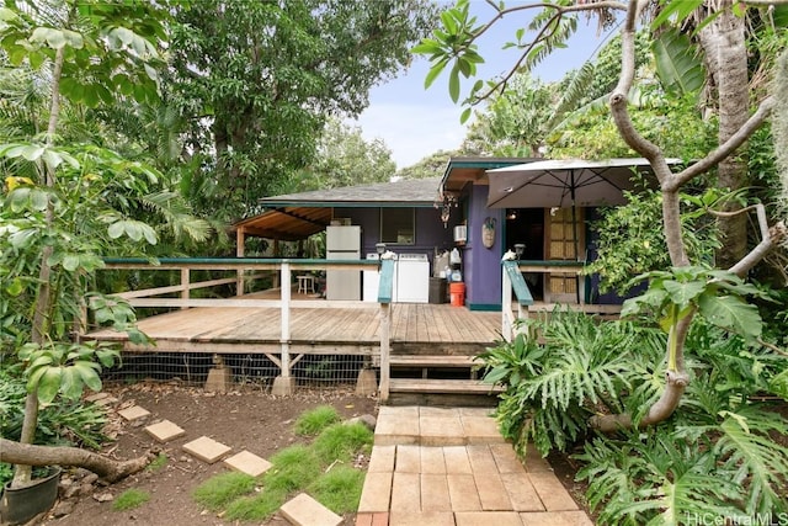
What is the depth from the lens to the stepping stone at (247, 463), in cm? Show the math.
Opposite edges: (223, 461), (272, 465)
True span parallel to the image plane ≈ 40.3 cm
Span in the image = √((272 − 223)² + (465 − 461)²) = 49 px
Focal length ≈ 350 px
Distance = focal length × true span ÷ span in the image = 350 × 40.3 ÷ 49 = 287.9 cm
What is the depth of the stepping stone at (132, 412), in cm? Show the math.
Opposite edges: (118, 411), (150, 414)
True span parallel to the image plane ≈ 34.0 cm
Span in the image = √((150 − 118)² + (414 − 411)²) = 32 px
Distance = focal length × true span ÷ span in the image = 350 × 34.0 ÷ 32 = 371.9 cm
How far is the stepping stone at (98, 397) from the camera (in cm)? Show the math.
Opposite edges: (85, 398), (109, 393)
True span parallel to the image plane ≈ 27.9 cm
Span in the image = √((109 − 85)² + (398 − 393)²) = 25 px
Distance = focal length × true span ÷ span in the image = 350 × 27.9 ÷ 25 = 390.6 cm
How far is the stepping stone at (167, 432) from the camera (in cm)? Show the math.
Opposite edges: (144, 428), (184, 432)
True span parallel to the image plane ≈ 38.7 cm
Span in the image = √((184 − 144)² + (432 − 428)²) = 40 px
Distance = focal length × true span ÷ span in the image = 350 × 38.7 ÷ 40 = 338.6 cm
